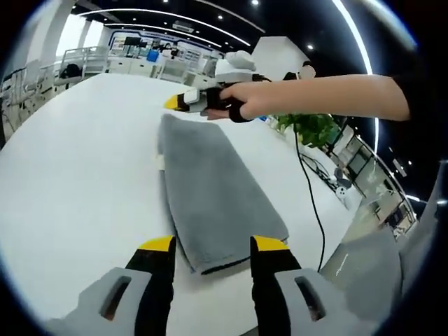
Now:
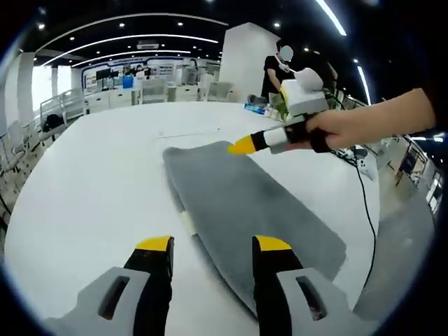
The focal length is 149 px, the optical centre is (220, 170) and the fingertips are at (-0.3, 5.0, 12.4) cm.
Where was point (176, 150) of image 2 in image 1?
[172, 117]
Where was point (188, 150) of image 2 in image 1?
[182, 120]
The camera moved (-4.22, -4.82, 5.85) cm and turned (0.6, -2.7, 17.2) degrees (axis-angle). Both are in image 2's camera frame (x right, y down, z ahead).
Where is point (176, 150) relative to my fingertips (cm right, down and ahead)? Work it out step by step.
Match in image 1: (172, 117)
Lens distortion: too large to triangulate
Depth ≈ 34.0 cm
Right of the camera ≈ -10.5 cm
Down from the camera ≈ -4.8 cm
Offset = (right, down, depth) − fingertips = (-10.5, -4.8, 34.0) − (-0.3, 5.0, 12.4) = (-10.2, -9.8, 21.6) cm
Is that point where the fingertips would close? no
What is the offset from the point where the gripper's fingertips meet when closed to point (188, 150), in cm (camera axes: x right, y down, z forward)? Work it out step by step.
Match in image 1: (182, 120)
Lens distortion: too large to triangulate
Depth ≈ 35.0 cm
Right of the camera ≈ -7.6 cm
Down from the camera ≈ -4.9 cm
Offset = (right, down, depth) − fingertips = (-7.6, -4.9, 35.0) − (-0.3, 5.0, 12.4) = (-7.3, -9.9, 22.6) cm
Is that point where the fingertips would close? no
